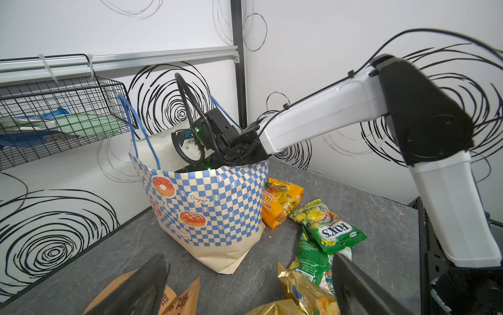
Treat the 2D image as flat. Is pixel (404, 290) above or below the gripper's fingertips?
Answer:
Below.
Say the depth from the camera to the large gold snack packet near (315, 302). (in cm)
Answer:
29.5 cm.
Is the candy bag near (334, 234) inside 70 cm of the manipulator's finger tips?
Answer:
Yes.
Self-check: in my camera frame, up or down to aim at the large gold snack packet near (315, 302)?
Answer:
Down.
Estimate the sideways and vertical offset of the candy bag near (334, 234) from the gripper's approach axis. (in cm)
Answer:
Right 21.0 cm; down 25.5 cm.
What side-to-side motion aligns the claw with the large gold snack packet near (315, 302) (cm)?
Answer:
Right 11.2 cm.
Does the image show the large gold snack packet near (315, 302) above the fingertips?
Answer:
No.
